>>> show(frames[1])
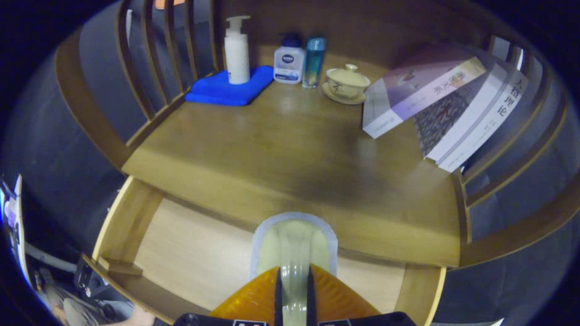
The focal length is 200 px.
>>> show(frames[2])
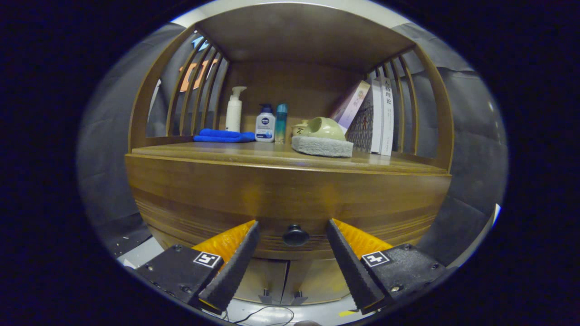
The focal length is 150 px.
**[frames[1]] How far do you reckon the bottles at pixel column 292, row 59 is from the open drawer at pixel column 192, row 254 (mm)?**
443

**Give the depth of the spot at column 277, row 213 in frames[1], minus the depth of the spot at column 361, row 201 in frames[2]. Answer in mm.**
71

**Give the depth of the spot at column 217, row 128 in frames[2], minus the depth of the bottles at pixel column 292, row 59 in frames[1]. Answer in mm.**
105

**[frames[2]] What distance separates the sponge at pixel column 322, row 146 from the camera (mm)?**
167

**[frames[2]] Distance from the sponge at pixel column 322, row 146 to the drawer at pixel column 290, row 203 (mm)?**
83

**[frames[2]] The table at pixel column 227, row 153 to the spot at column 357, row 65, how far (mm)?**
551

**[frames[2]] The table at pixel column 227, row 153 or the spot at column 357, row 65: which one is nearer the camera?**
table at pixel column 227, row 153

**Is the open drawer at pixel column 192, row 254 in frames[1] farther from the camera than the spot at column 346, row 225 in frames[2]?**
Yep.

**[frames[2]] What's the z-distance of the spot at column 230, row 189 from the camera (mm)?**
132

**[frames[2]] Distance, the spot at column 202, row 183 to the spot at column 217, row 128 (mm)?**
399

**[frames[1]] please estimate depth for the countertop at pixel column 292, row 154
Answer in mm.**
269

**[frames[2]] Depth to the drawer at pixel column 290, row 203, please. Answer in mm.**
138

